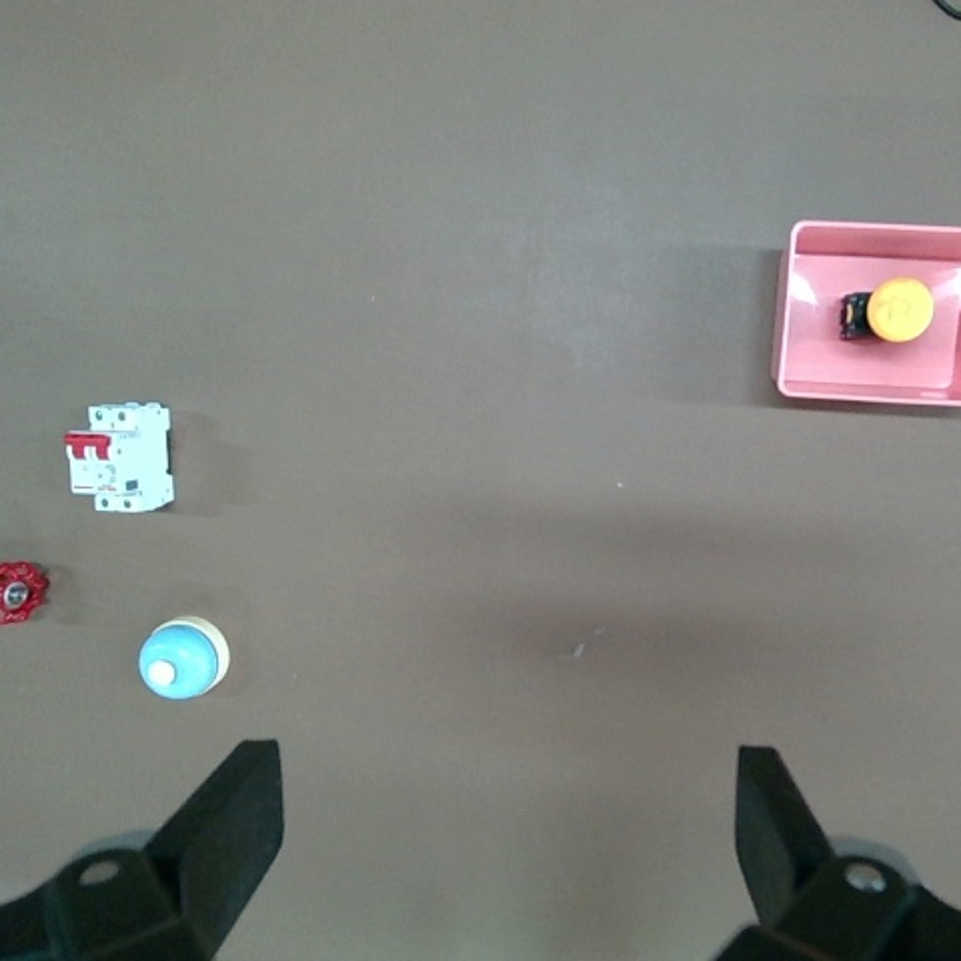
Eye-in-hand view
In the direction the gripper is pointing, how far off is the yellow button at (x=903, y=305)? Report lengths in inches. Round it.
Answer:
13 inches.
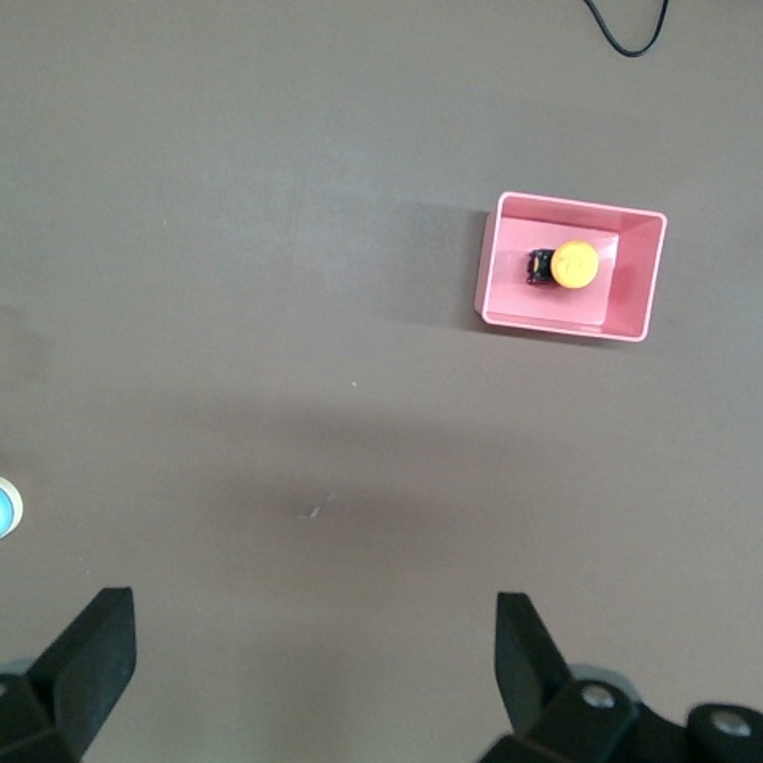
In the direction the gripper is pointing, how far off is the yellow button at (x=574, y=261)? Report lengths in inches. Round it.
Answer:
14 inches.
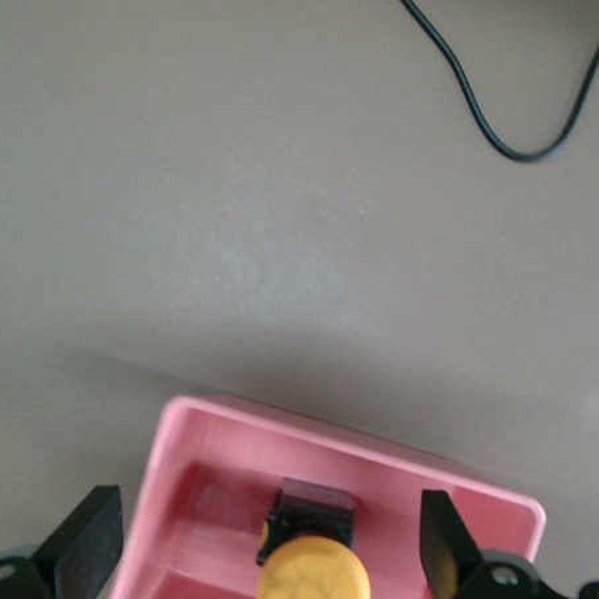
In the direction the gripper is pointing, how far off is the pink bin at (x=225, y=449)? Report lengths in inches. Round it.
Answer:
3 inches.
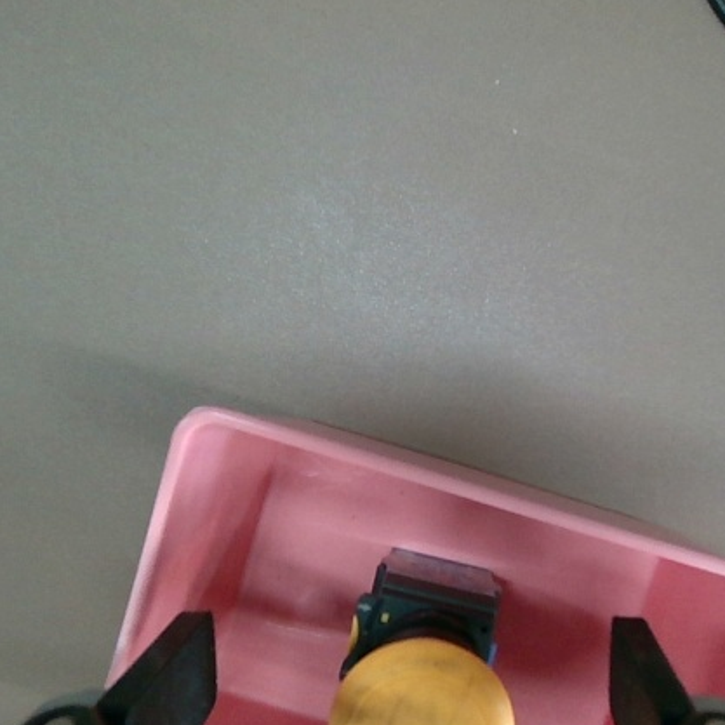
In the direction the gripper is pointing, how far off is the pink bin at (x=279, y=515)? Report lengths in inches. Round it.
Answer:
2 inches.
